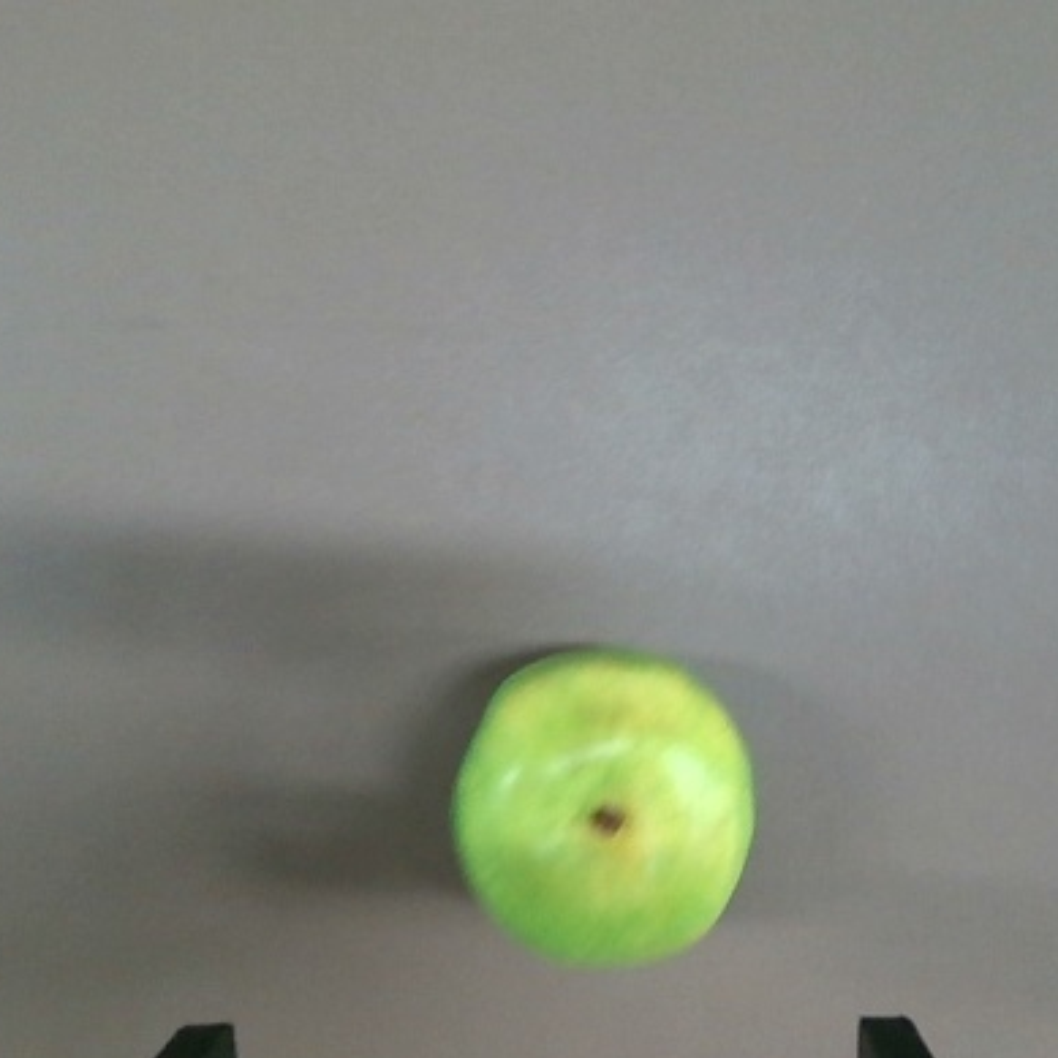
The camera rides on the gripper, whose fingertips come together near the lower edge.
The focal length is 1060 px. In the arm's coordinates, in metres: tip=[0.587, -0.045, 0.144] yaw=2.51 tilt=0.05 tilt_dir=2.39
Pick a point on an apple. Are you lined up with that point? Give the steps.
Apple: at (602, 787)
Spot straight below the gripper: (549, 873)
Gap right in the picture ≈ 0.012 m
Gap up in the picture ≈ 0.020 m
Picture right, in the arm's axes = (cos(yaw), sin(yaw)) = (cos(2.51), sin(2.51)) = (-0.807, 0.590)
Picture up, in the arm's axes = (-sin(yaw), cos(yaw)) = (-0.590, -0.807)
Move = gap right × picture right + gap up × picture up = 0.012 × (-0.807, 0.590) + 0.020 × (-0.590, -0.807) = (-0.021, -0.009) m
New position = tip + move = (0.587, -0.045) + (-0.021, -0.009) = (0.566, -0.054) m
Distance to move = √((-0.021)² + (-0.009)²) = 0.023 m
Lined up (within 0.02 m)? 0.023 ≥ 0.02, so no
